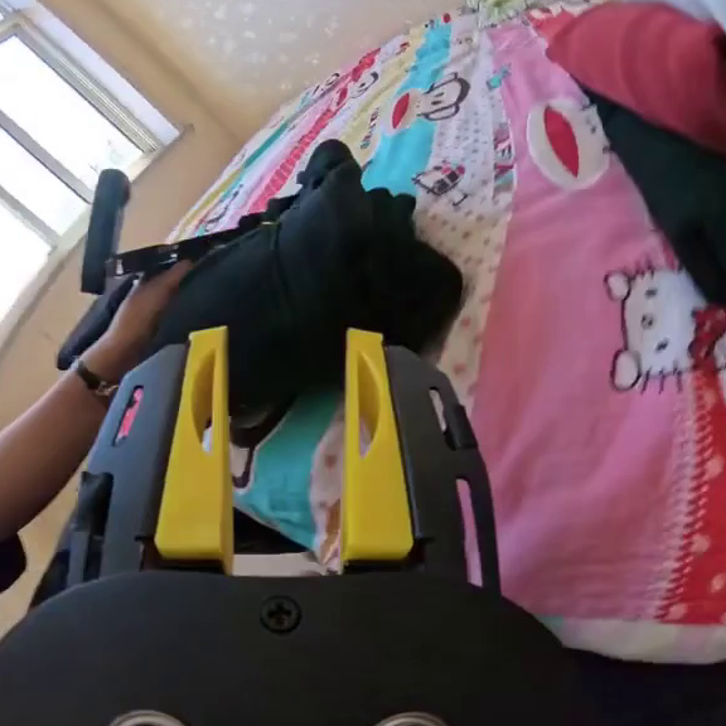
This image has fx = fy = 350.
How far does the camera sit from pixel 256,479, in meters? 0.280 meters from the camera.
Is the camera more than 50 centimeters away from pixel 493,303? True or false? False
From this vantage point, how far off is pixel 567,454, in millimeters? Maybe 167 millimeters.
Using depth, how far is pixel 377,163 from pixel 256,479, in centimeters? Around 48.6 centimeters, point to point.
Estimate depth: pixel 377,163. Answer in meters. Approximately 0.509 meters.
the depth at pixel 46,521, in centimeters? Maybe 112.5 centimeters.
